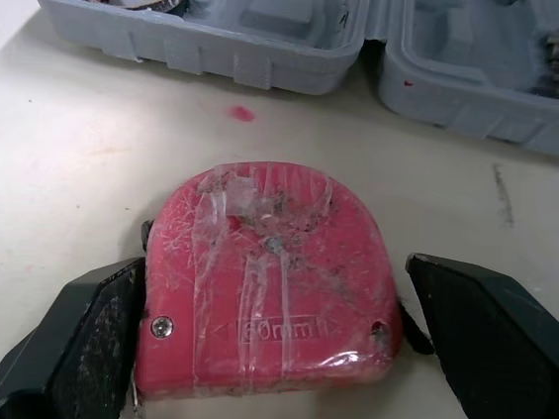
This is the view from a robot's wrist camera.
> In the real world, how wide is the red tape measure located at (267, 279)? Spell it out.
five centimetres
